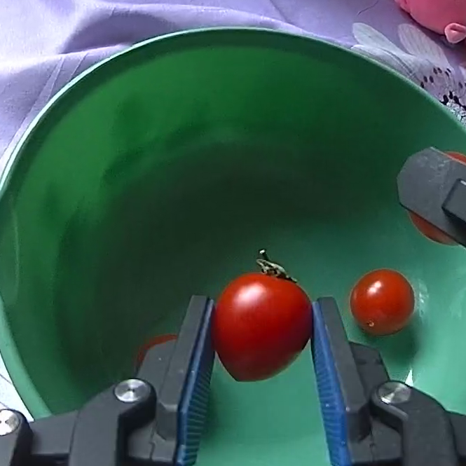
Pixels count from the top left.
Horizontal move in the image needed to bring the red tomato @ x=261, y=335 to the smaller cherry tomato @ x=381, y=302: right.
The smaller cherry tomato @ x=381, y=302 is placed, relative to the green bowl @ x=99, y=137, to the right in this shot.
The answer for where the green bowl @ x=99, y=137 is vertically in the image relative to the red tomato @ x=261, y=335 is up.
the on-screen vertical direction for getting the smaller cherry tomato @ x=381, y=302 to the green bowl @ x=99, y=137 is up
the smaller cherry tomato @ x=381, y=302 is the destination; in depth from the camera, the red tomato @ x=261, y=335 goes farther
